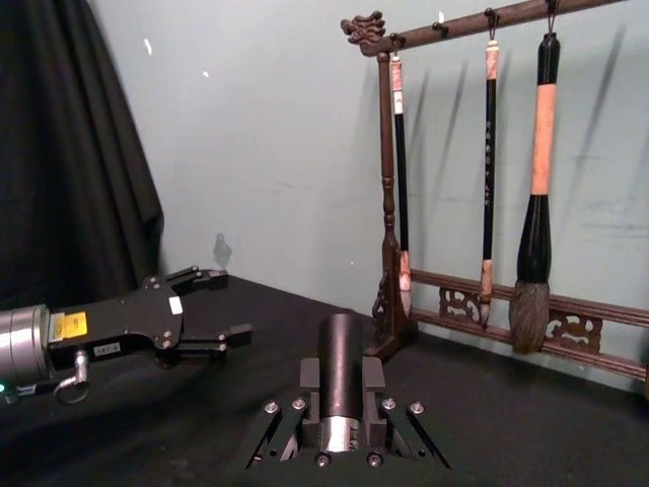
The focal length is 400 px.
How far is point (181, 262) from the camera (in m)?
0.91
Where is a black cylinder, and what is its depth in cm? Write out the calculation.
Pixel: (341, 330)
Endpoints: (340, 314), (340, 415)
Apparent span = 415 - 314 = 101 px
True span: about 4.1 cm
Distance from the camera = focal length * true span / apparent span = 400 * 4.1 / 101 = 16.2 cm
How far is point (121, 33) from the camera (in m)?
0.82
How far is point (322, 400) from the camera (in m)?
0.15
